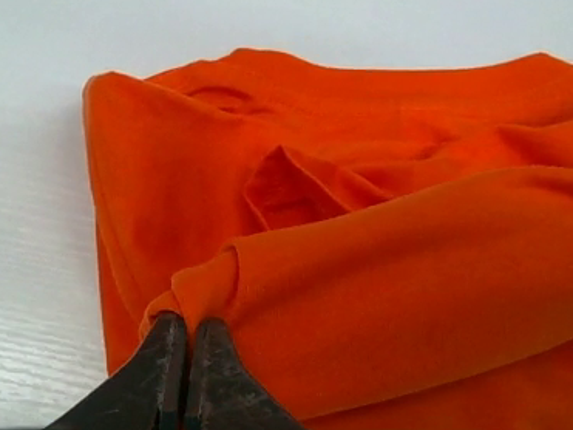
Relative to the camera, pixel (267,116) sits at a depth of 11 in.
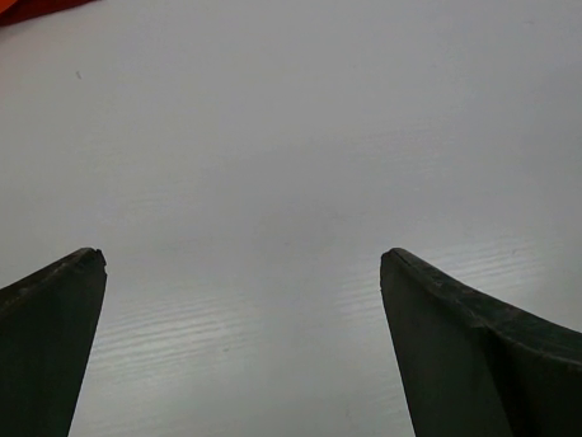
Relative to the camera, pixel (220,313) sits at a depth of 12 in.
